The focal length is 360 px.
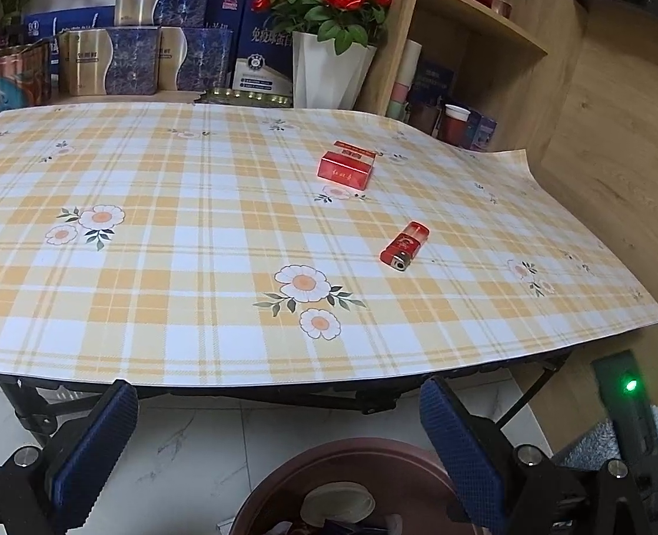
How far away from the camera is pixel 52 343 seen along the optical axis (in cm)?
15.2

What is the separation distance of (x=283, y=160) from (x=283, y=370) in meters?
0.299

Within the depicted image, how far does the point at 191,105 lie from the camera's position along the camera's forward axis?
0.545 metres

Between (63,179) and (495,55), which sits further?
(495,55)

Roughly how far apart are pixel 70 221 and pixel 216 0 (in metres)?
0.736

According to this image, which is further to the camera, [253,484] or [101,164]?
[253,484]

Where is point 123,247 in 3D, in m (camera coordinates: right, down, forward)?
(-0.145, -0.015, 0.228)

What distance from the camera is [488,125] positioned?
2.902 feet

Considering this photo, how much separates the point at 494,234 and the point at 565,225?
32.1 centimetres

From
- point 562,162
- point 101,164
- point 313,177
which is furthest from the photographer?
point 562,162

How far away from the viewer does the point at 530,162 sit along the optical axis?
2.844 ft

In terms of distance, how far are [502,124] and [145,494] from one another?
1.184 meters

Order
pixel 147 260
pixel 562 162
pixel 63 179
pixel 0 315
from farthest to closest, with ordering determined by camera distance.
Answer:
pixel 562 162, pixel 63 179, pixel 147 260, pixel 0 315

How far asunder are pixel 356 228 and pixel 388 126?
467 mm

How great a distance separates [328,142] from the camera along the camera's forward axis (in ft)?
1.722

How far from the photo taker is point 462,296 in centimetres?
29.7

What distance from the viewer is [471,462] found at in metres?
0.076

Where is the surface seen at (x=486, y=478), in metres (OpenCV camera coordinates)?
(0.038, 0.047, 0.068)

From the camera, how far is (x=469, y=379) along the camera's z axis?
2.975ft

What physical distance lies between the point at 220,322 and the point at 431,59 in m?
1.079

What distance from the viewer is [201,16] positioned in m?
0.631

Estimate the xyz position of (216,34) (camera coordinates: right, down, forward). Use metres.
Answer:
(-0.235, -0.534, 0.672)

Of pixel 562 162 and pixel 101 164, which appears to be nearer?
pixel 101 164
